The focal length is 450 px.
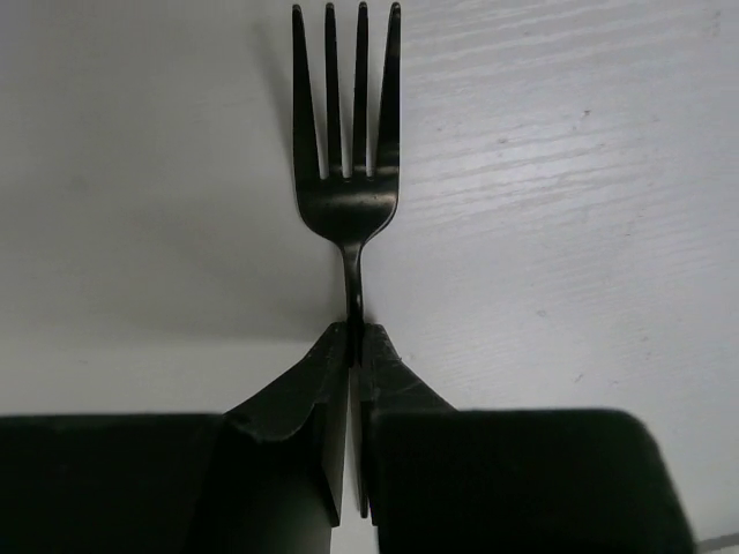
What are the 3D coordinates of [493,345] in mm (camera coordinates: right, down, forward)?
(44, 22, 163)

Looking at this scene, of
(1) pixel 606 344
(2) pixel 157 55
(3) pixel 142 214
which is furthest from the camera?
(1) pixel 606 344

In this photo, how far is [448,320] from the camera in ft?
0.50

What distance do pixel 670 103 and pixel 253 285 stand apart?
12.4cm

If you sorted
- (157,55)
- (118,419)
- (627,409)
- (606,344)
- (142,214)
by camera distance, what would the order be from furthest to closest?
(627,409) → (606,344) → (142,214) → (157,55) → (118,419)

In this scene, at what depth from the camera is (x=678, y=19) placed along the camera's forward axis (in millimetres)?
105

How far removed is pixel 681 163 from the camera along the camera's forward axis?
0.13 m

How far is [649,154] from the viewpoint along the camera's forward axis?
0.12m

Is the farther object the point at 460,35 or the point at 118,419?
the point at 460,35

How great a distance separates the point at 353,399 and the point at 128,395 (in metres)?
0.08

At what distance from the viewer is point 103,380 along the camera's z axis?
0.15 metres

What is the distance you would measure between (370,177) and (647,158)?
80 millimetres

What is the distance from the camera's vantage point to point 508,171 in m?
0.12

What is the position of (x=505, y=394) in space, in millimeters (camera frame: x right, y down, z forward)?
(53, 44, 181)

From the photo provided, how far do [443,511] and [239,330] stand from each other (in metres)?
0.12

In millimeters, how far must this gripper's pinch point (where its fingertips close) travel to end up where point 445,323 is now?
31

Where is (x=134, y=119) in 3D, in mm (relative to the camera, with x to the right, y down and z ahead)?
(-54, -37, 101)

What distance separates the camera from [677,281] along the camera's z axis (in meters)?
0.16

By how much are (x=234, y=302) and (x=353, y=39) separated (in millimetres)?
79

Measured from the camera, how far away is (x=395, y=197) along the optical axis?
0.382 ft

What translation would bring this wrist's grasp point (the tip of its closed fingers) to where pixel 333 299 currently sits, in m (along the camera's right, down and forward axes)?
(-0.006, -0.011, -0.010)

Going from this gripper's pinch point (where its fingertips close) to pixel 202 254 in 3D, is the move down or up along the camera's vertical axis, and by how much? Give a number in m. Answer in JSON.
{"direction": "up", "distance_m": 0.024}

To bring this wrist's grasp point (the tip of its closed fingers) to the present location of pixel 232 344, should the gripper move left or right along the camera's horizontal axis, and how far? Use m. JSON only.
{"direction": "left", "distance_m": 0.039}

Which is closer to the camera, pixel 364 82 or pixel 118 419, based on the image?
pixel 118 419

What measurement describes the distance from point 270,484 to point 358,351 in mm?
96

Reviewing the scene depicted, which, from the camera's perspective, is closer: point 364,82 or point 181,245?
point 364,82

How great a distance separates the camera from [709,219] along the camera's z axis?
5.61 inches
